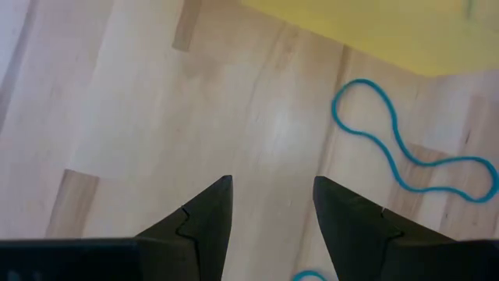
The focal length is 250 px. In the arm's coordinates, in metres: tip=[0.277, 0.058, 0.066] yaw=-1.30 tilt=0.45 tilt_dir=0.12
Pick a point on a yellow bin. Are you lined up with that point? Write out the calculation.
Yellow bin: at (429, 35)
Going straight down, the gripper lands at: (260, 180)
Gap right in the image ≈ 0.124 m
Gap up in the image ≈ 0.105 m
Image right, in the arm's axes = (cos(yaw), sin(yaw)) = (cos(-1.30), sin(-1.30)) = (0.267, -0.964)
Image up, in the arm's axes = (-sin(yaw), cos(yaw)) = (0.964, 0.267)
Move = gap right * image right + gap up * image up = 0.124 * (0.267, -0.964) + 0.105 * (0.964, 0.267) = (0.134, -0.092) m
Goal = tip + move = (0.277, 0.058) + (0.134, -0.092) = (0.411, -0.034) m
Length of the move = sqrt(0.134^2 + (-0.092)^2) = 0.163 m
Lined up (within 0.02 m)? 0.163 >= 0.02, so no
